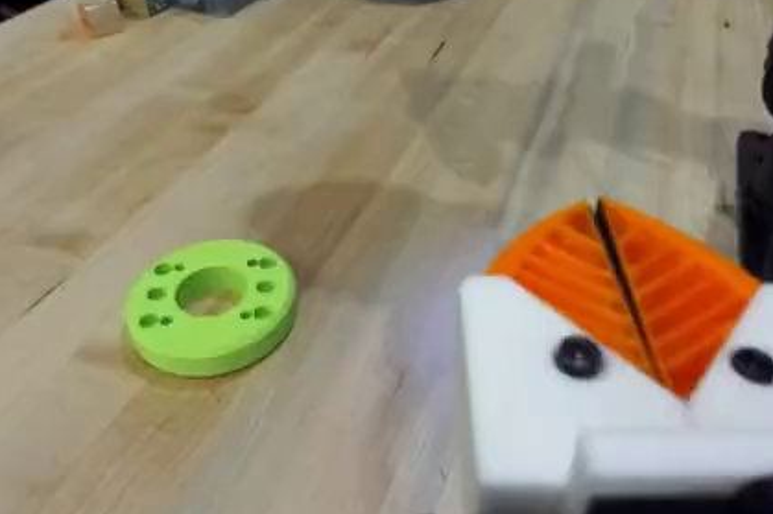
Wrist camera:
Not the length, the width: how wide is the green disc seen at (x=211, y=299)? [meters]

0.086 meters or so.

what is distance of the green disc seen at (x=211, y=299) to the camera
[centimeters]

It's 38.2 centimeters away.

